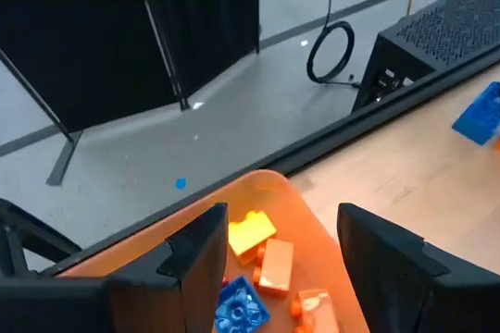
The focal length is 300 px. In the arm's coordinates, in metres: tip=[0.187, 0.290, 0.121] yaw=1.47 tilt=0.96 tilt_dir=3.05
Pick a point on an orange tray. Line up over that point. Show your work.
Orange tray: pixel (270, 189)
Going straight down, the gripper lands at: (273, 286)
Gap right in the image ≈ -0.001 m
Gap up in the image ≈ 0.056 m
Image right, in the arm's axes = (cos(yaw), sin(yaw)) = (cos(1.47), sin(1.47)) = (0.101, 0.995)
Image up, in the arm's axes = (-sin(yaw), cos(yaw)) = (-0.995, 0.101)
Move = gap right × image right + gap up × image up = -0.001 × (0.101, 0.995) + 0.056 × (-0.995, 0.101) = (-0.056, 0.005) m
Target = tip + move = (0.187, 0.290) + (-0.056, 0.005) = (0.131, 0.295) m
Distance to move = √((-0.056)² + 0.005²) = 0.056 m
Lined up before the move (within 0.02 m)? 0.056 ≥ 0.02, so no
